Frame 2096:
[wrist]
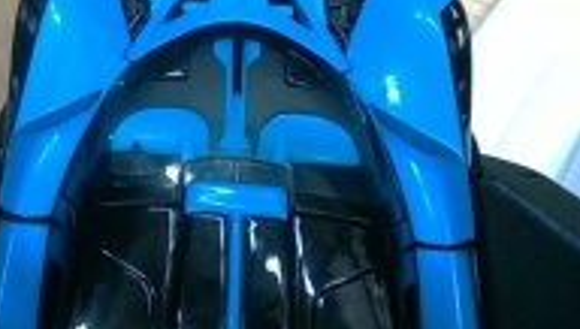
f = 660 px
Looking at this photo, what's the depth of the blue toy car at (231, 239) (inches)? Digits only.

3.2

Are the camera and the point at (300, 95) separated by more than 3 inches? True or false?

true

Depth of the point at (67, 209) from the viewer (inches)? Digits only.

3.2

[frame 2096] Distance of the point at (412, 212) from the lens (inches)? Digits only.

3.4

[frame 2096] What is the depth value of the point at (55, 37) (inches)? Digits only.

3.3

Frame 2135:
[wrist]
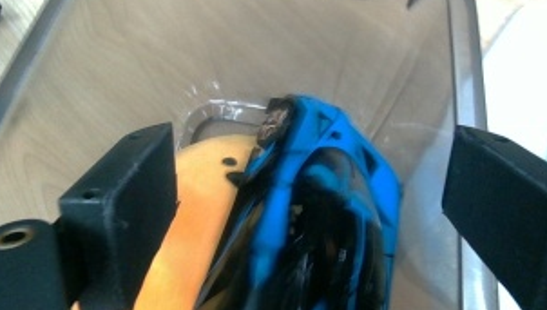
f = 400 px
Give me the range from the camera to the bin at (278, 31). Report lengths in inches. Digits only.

11.8

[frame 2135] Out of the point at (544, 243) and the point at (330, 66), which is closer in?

point at (544, 243)

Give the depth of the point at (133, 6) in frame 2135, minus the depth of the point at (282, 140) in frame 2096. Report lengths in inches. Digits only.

4.6

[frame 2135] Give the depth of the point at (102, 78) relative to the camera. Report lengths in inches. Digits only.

11.4

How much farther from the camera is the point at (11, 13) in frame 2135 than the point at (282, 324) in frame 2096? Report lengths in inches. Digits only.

9.5

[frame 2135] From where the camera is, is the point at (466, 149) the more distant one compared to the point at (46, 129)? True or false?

false

